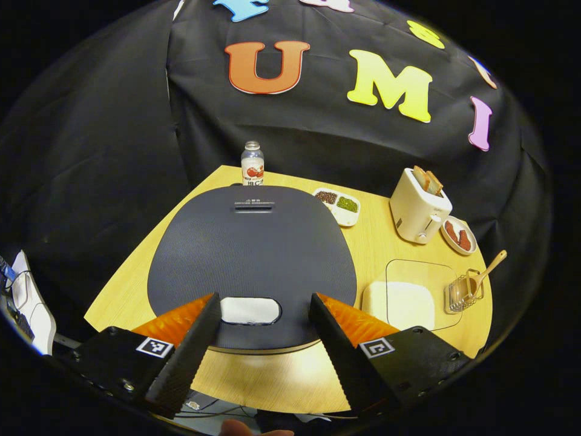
Measured from the camera, pixel column 142, row 133 is 52.5 cm away.
In camera coordinates, pixel column 395, row 113 has a depth of 52.5 cm.
In this image, the depth of pixel column 362, row 112 is roughly 55.4 cm.
The depth of pixel column 297, row 179 is 65.8 cm.
From where the picture was taken, pixel column 258, row 82 is about 53.3 cm away.
The distance from the camera to pixel column 281, row 172 is 74.2 cm.
Pixel column 411, row 114 has a depth from the camera of 50.6 cm.
The distance from pixel column 258, row 82 to pixel column 142, row 133 is 50.4 cm.
